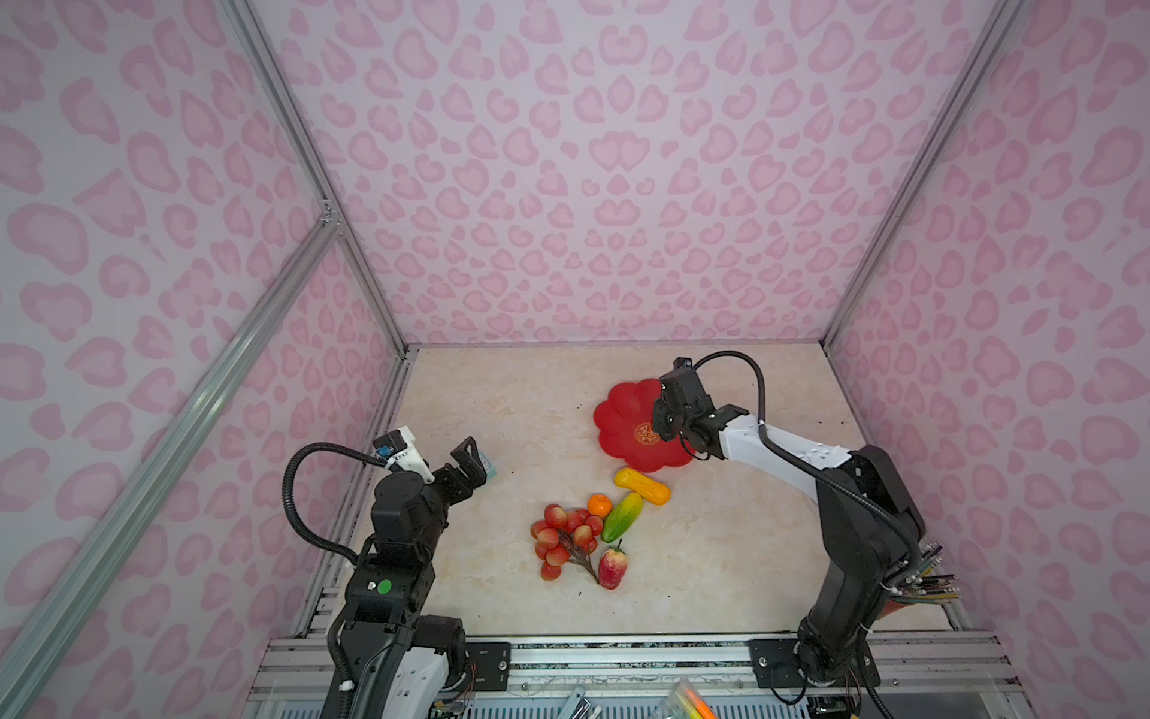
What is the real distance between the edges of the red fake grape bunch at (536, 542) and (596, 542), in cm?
11.5
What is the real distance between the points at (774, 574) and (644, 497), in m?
0.280
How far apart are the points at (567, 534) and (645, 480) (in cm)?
19.7
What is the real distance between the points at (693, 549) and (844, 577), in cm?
36.4
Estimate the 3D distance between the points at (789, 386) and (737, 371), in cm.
13.3
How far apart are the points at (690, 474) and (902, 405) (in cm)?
50.1
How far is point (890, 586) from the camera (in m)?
0.528
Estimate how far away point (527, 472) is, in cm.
99.3
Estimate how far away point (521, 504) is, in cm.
93.5
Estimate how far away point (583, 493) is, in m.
0.951
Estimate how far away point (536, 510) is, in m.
0.939
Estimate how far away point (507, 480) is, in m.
0.978
